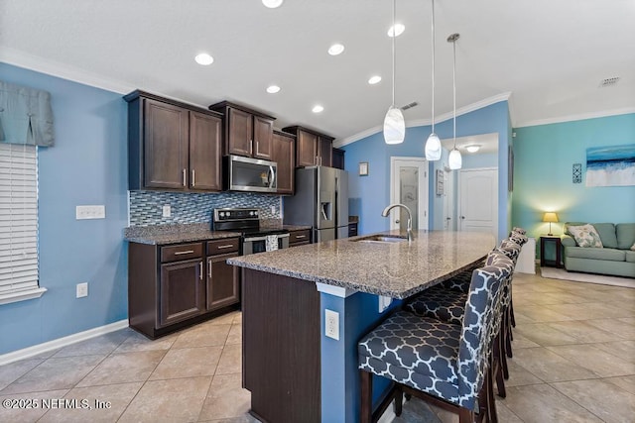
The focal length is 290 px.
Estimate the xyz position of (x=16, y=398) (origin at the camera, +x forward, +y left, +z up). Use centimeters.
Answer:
(176, 180, -112)

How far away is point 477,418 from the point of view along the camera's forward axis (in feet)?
4.46

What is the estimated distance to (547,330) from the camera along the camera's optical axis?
2.77m

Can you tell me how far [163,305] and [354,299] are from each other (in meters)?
1.98

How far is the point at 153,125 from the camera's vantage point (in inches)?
106

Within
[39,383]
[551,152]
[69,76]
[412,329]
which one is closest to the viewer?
[412,329]

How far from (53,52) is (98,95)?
0.42m

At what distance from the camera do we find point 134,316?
2736 millimetres

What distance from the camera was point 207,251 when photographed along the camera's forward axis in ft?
9.25

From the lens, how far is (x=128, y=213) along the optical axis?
110 inches

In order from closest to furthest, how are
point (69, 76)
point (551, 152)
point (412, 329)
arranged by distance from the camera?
point (412, 329) → point (69, 76) → point (551, 152)

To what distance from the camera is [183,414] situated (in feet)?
5.35

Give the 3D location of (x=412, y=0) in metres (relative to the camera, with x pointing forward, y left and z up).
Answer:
(2.42, -0.78, 1.74)

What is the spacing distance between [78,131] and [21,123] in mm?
375

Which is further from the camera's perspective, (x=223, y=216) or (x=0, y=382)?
(x=223, y=216)

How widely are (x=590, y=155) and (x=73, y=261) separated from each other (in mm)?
7516

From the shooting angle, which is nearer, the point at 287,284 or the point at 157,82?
the point at 287,284

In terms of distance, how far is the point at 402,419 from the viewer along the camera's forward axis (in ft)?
5.29

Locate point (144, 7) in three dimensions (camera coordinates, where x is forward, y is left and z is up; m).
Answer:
(2.00, 1.18, 1.39)

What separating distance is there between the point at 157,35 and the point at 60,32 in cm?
62

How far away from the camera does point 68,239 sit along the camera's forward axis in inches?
96.4

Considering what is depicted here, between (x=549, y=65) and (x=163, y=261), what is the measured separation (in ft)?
15.7
